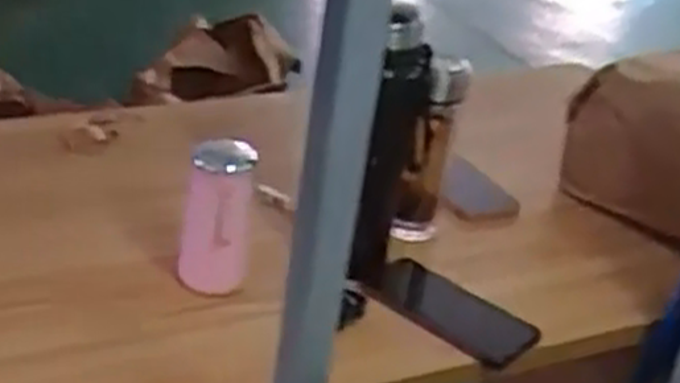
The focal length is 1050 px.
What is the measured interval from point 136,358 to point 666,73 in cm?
65.7

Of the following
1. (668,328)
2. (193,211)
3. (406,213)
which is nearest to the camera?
(193,211)

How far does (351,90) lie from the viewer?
0.572 metres

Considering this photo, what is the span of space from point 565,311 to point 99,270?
1.581 ft

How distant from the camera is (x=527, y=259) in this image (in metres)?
1.171

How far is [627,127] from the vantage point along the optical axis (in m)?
1.216

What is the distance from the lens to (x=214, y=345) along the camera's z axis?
954 mm

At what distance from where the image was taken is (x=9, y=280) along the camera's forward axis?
1006mm

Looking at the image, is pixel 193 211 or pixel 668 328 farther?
pixel 668 328

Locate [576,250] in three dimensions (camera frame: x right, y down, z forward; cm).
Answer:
(25.9, 6.6, 120.4)

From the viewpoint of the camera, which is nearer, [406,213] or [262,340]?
[262,340]

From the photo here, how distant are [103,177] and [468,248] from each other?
0.436 meters

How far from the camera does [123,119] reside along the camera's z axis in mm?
1447

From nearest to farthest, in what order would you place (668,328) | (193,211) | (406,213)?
(193,211) < (668,328) < (406,213)

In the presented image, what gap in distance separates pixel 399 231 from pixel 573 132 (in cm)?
24.2

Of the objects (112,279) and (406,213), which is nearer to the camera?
(112,279)

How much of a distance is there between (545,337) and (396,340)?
0.157m

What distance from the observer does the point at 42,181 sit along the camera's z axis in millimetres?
1199

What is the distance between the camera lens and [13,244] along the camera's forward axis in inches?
42.01

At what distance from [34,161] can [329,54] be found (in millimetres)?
773

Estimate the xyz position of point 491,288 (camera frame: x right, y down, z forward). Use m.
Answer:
(0.156, 0.102, 1.123)

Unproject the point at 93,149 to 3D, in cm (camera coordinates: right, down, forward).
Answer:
(-31.1, -5.3, 130.3)

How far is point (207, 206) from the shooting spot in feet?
3.114
